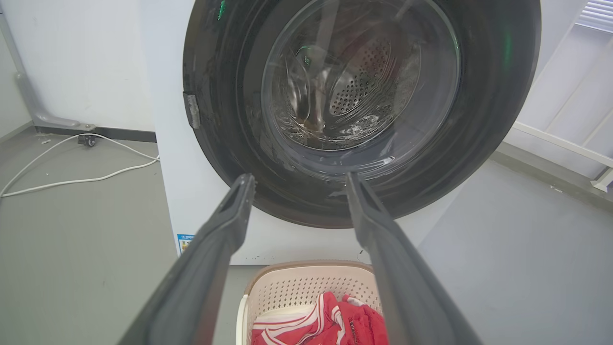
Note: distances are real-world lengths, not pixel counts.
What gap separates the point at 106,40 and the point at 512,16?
3.620 feet

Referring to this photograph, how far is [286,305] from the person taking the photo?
543 millimetres

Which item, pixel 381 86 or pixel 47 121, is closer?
pixel 381 86

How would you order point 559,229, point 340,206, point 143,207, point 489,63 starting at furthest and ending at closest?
point 559,229, point 143,207, point 340,206, point 489,63

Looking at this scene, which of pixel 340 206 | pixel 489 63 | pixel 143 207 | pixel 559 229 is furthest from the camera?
pixel 559 229

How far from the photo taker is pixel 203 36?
0.888 ft

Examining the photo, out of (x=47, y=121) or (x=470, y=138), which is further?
(x=47, y=121)

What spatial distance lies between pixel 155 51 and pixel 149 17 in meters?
0.04

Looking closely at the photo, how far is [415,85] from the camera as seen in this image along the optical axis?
0.40 meters

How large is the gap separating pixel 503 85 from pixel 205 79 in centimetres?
42.5

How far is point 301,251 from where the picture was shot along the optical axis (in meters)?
0.59

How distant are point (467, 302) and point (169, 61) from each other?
35.90 inches

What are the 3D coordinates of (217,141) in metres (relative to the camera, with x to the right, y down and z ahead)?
(-0.130, -0.035, 0.347)

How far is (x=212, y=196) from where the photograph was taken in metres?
0.45

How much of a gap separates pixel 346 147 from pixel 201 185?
0.938ft

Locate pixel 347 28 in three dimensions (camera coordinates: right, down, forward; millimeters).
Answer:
(63, -202, 342)

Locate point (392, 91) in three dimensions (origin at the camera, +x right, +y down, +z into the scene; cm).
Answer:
(15.7, -13.2, 42.0)

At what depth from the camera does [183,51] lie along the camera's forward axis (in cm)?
27.7

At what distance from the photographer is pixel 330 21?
32.8 cm

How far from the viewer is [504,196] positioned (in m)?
1.16

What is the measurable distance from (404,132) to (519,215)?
104.1 cm

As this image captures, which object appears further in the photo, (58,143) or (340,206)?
(58,143)

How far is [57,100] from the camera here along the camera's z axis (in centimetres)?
87.3
